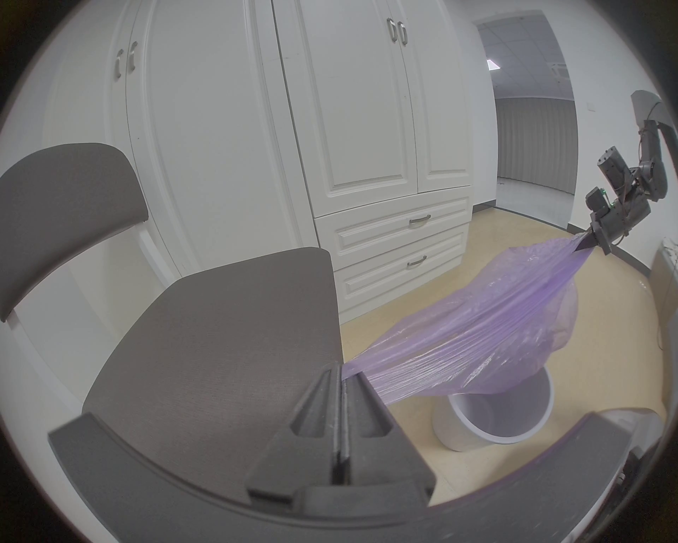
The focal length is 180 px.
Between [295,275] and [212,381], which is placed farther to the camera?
[295,275]

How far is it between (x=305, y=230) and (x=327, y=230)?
6.5 cm

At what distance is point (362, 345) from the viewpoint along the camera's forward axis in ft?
2.087

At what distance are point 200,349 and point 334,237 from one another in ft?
1.492

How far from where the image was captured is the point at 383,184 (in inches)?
21.06

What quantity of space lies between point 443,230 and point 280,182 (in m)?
0.686

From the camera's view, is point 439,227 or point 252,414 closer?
point 252,414

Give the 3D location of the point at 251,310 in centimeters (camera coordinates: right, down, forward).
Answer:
(-9.7, 4.2, 19.0)

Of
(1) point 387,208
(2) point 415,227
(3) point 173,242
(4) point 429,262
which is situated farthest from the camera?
(4) point 429,262

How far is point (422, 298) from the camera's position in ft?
2.555

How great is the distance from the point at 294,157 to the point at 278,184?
80mm

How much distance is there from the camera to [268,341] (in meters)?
0.150

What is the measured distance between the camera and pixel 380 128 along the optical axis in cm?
44.8

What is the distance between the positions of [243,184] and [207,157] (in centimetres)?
10.9

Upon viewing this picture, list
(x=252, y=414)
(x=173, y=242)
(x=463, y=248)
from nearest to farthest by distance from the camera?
(x=252, y=414), (x=173, y=242), (x=463, y=248)

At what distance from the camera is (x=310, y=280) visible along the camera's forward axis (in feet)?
0.766

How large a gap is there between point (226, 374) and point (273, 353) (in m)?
0.044

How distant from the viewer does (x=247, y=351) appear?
0.141 metres

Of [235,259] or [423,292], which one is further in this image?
[423,292]

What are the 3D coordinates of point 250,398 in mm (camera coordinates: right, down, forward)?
(-62, 88, 104)

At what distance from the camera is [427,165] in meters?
0.567

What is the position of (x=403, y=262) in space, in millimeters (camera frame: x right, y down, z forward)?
(259, -42, 716)

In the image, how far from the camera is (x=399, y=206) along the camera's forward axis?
588mm
